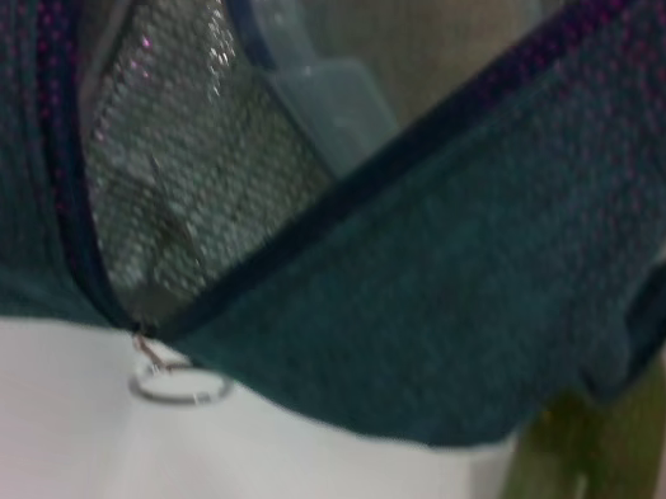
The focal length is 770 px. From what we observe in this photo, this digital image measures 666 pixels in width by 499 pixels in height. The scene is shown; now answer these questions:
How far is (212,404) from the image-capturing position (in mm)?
333

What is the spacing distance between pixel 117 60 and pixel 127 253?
3.00 inches

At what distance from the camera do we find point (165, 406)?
1.107ft

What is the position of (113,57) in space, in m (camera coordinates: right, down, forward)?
(-0.083, -0.073, 0.295)

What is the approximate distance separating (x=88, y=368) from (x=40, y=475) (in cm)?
5.3

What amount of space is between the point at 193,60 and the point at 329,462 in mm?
174

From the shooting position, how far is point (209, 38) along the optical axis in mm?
299

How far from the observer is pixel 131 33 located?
29.6 cm

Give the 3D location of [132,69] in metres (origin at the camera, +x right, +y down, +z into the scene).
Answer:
(-0.077, -0.069, 0.299)

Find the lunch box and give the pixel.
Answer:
(328, 41)

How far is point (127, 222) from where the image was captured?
313 mm

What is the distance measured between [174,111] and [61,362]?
0.415 ft

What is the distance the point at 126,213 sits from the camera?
312 millimetres

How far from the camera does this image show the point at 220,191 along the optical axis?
1.023ft

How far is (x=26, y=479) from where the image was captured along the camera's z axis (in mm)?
345
